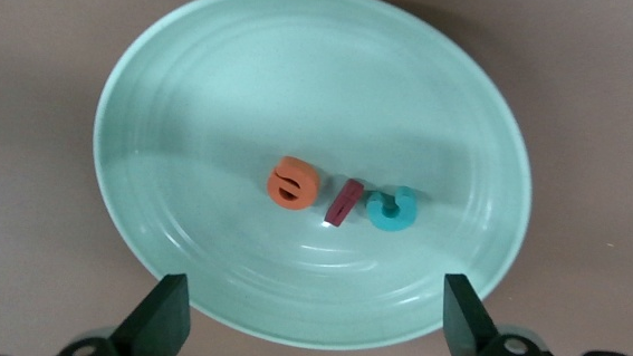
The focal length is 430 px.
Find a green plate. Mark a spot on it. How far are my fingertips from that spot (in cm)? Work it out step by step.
Where the fingertips would meet: at (317, 283), depth ~ 16.4 cm
Green plate: at (298, 70), depth ~ 18.7 cm
Ahead = object depth - fingertip depth = 18.7 - 16.4 = 2.3 cm
Right of the fingertips ~ -1.0 cm
Down from the fingertips ~ -8.3 cm
Total distance = sqrt(ahead**2 + right**2 + down**2) = sqrt(2.3**2 + (-1.0)**2 + (-8.3)**2) = 8.7 cm
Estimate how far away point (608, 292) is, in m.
0.233
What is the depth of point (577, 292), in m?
0.236
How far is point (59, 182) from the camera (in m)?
0.238
